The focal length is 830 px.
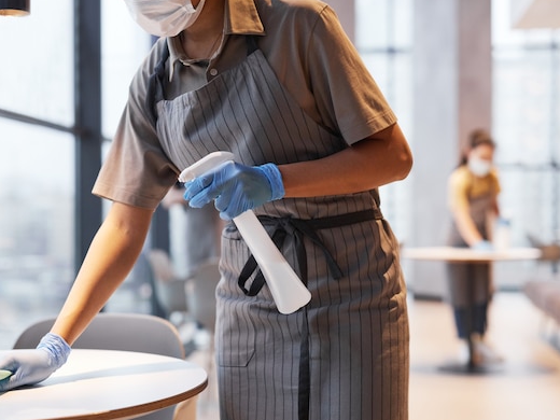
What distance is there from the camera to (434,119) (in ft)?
31.9

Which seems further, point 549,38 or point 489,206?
point 549,38

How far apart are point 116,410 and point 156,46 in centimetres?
84

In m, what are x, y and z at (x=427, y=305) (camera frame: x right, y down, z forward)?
(1.65, 1.07, 9.41)

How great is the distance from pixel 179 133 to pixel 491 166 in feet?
15.9

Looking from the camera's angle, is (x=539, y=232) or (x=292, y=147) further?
(x=539, y=232)

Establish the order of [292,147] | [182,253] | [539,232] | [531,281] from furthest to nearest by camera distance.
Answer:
1. [539,232]
2. [531,281]
3. [182,253]
4. [292,147]

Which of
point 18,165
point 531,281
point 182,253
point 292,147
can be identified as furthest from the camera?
point 531,281

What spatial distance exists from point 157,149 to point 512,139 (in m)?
10.1

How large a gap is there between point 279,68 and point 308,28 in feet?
0.31

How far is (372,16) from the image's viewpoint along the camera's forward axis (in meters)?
11.3

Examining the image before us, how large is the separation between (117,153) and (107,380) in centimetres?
53

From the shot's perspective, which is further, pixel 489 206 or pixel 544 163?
pixel 544 163

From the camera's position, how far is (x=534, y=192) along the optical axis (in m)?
11.2

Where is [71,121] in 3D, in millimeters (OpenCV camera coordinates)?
(-1195, -509, 4765)

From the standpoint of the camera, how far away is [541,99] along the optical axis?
11294mm

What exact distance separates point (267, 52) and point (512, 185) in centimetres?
1010

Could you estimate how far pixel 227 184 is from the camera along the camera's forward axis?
56.6 inches

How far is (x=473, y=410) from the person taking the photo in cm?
455

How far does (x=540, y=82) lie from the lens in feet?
37.0

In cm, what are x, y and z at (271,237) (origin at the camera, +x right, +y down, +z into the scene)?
(-2, 5, 166)

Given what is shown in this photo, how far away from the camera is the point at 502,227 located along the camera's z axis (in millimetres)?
5820

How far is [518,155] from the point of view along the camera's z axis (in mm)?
11230
